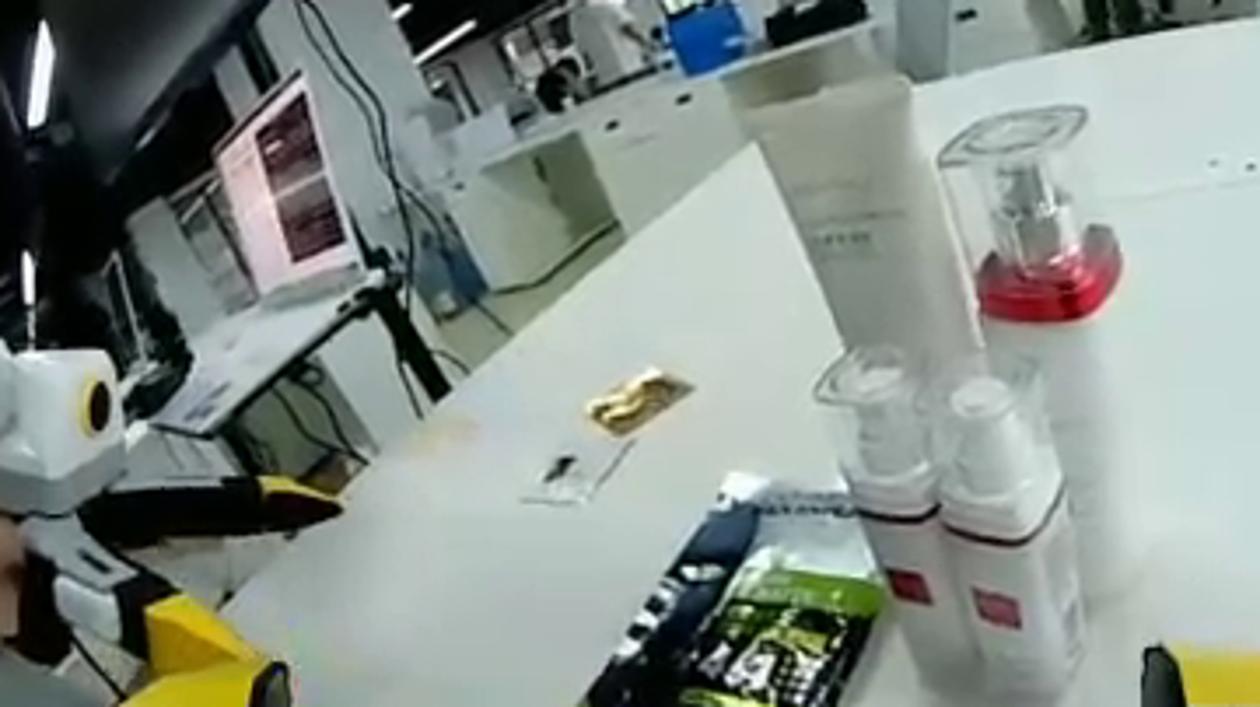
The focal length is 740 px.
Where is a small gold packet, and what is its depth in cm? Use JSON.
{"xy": [638, 400], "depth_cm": 53.6}
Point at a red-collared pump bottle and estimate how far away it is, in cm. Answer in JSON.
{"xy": [1044, 267], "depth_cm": 18.3}
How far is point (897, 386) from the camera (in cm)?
18.9
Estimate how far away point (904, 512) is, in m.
0.198
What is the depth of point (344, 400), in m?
2.105
